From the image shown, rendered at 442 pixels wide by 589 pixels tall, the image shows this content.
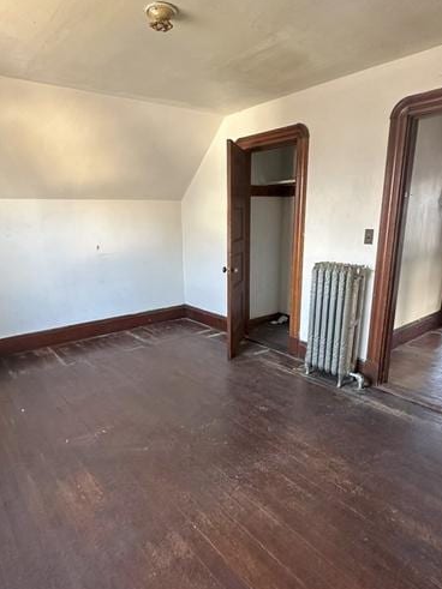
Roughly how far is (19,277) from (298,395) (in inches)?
115

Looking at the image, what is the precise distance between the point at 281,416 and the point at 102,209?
118 inches

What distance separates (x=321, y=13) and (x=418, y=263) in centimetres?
276

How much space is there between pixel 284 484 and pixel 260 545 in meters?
0.41

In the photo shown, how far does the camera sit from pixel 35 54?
2.37 meters

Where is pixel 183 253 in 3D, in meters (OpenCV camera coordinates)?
(-0.50, -0.51, 4.94)

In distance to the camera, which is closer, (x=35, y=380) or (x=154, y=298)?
(x=35, y=380)

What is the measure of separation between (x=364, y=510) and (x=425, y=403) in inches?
51.1

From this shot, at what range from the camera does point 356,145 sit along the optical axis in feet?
9.66

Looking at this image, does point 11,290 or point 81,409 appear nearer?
point 81,409

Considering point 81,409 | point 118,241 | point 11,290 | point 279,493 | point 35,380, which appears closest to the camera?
point 279,493

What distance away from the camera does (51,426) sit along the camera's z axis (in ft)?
8.03

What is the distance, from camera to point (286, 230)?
4.80m

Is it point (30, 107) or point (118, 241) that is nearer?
point (30, 107)

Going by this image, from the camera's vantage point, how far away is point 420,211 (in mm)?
3837

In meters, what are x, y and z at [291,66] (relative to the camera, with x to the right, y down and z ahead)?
(0.47, -1.55, 2.70)

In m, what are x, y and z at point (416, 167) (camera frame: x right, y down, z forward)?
(1.79, -1.16, 3.61)

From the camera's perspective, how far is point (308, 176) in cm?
328

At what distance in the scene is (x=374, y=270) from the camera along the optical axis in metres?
2.95

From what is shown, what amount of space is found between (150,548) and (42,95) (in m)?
3.17

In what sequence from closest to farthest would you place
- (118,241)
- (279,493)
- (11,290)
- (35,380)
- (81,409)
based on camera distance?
1. (279,493)
2. (81,409)
3. (35,380)
4. (11,290)
5. (118,241)

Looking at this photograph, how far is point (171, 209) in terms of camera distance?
4.76 meters

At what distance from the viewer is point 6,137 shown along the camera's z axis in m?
3.12
